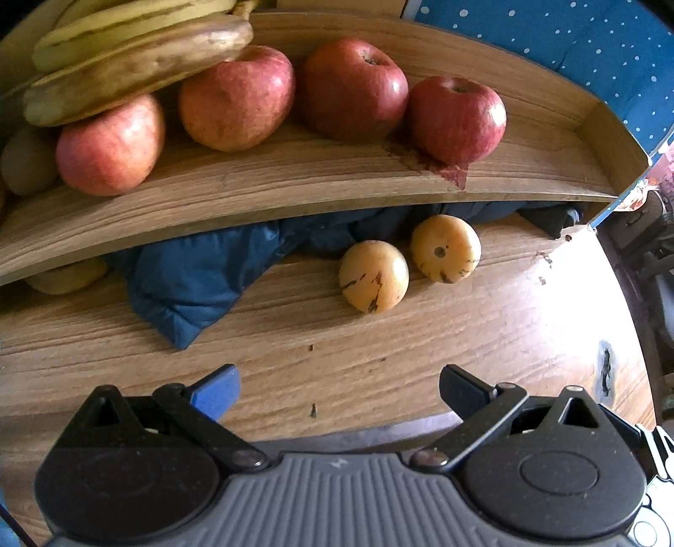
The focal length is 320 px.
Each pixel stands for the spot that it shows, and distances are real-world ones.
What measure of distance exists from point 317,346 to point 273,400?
0.045 m

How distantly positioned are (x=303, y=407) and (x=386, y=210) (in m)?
0.140

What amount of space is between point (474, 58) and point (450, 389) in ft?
0.813

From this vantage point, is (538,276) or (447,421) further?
(538,276)

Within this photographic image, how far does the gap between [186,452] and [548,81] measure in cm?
37.8

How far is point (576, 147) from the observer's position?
0.261 m

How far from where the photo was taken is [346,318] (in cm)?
20.8

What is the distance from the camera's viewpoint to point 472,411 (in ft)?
0.328

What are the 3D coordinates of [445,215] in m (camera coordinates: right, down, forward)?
(0.073, -0.053, 0.205)

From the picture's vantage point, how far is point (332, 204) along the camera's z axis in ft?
0.546

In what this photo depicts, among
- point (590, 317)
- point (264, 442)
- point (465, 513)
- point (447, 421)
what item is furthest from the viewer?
point (590, 317)

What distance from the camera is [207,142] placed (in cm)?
14.4

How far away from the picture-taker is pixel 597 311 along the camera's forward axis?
259mm

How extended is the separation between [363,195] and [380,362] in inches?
4.20

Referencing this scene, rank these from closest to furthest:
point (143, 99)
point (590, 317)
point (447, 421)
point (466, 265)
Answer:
point (143, 99), point (447, 421), point (466, 265), point (590, 317)

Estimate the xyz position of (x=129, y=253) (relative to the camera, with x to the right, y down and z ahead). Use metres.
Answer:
(-0.125, -0.023, 0.154)

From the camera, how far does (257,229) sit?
0.557ft

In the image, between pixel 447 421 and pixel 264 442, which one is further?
pixel 447 421

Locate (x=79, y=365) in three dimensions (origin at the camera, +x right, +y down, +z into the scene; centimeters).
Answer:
(-18.2, 5.2, 15.6)

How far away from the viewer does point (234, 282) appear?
18.6 centimetres

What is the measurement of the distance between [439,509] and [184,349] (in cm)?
17.9

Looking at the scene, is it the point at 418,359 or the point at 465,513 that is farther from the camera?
the point at 418,359

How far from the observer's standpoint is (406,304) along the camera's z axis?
0.723 ft
